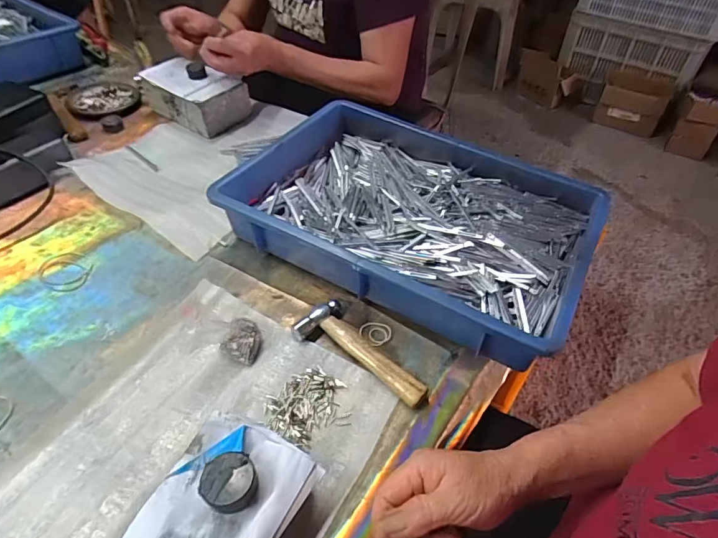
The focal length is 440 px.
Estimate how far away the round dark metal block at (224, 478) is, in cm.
33.0
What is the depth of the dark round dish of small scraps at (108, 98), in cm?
77.8
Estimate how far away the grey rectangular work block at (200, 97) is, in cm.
75.2
